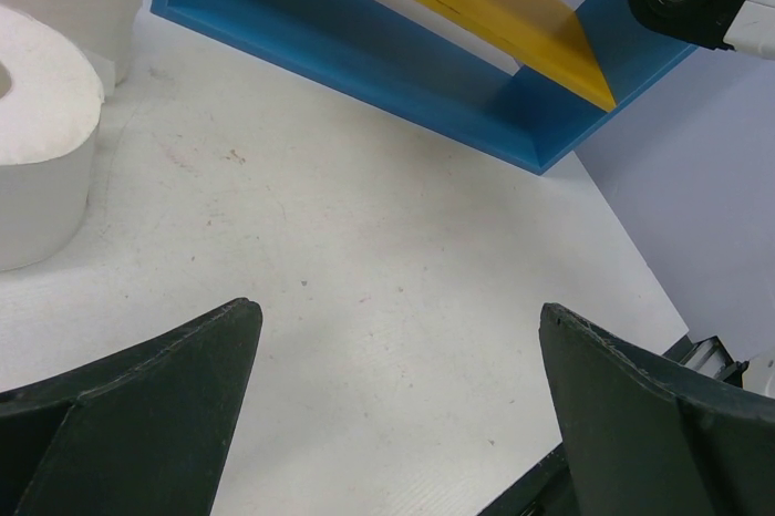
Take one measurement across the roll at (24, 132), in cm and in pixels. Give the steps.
Physical size ~ 13.8 cm
Edge pixels: (24, 16), (24, 265)
Apparent size = 265 - 16 = 249 px
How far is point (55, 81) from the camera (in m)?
0.246
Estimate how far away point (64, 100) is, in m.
0.244
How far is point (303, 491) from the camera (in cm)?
31.5
